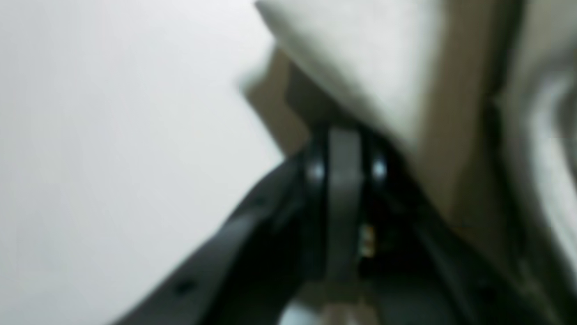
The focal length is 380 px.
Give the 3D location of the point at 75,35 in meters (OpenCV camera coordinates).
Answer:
(-0.049, -0.029, 0.095)

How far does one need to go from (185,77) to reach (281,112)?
2.6 cm

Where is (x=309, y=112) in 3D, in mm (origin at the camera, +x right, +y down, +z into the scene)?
(6, -14, 107)

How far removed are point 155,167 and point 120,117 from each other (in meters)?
0.015

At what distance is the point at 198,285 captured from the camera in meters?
0.065

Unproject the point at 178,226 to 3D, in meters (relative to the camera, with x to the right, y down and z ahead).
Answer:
(-0.029, 0.017, 0.105)

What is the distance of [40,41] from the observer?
94 millimetres

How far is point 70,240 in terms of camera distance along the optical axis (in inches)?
3.98

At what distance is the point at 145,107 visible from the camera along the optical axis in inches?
3.92

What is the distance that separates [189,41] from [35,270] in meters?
0.068

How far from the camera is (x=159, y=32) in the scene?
0.320 ft

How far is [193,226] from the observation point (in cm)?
10.6

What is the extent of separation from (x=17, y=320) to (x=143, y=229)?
3.7cm

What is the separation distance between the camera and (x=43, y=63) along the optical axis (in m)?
0.095

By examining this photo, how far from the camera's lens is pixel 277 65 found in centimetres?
10.3

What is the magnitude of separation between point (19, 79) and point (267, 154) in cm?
5.9

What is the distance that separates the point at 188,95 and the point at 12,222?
0.051m

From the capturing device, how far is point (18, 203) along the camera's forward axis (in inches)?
3.86
